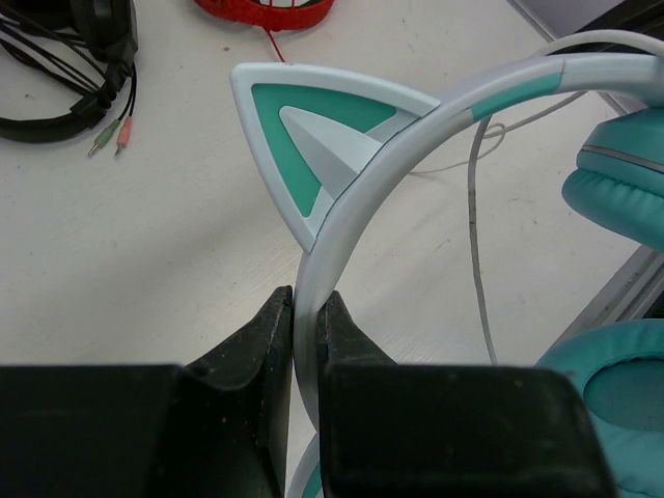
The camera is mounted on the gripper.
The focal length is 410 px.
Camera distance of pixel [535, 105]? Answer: 20.7 inches.
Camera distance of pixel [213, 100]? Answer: 17.3 inches.
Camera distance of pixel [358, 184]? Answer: 4.3 inches.
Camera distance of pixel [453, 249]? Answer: 17.4 inches.
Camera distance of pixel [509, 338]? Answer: 16.7 inches.
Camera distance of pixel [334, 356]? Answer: 3.3 inches.
